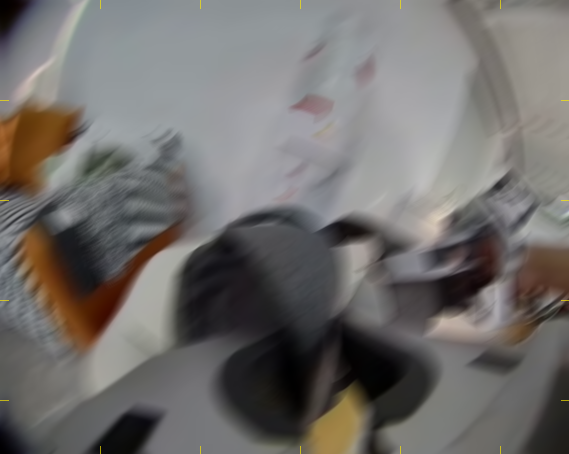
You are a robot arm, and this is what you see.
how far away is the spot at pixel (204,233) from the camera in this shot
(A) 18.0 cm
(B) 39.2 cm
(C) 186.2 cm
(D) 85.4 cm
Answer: (D)
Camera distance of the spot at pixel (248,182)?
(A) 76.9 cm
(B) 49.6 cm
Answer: (A)
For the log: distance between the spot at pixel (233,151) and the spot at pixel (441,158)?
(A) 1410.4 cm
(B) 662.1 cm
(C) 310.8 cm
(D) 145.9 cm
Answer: (D)
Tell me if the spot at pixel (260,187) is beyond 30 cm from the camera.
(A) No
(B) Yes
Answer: (B)
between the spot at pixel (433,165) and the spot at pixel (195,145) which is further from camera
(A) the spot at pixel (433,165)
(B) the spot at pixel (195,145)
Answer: (A)
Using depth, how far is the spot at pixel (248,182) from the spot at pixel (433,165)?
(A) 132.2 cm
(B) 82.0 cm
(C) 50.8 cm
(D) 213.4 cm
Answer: (A)
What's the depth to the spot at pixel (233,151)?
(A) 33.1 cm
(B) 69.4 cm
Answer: (B)
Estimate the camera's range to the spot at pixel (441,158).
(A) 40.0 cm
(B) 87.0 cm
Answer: (B)
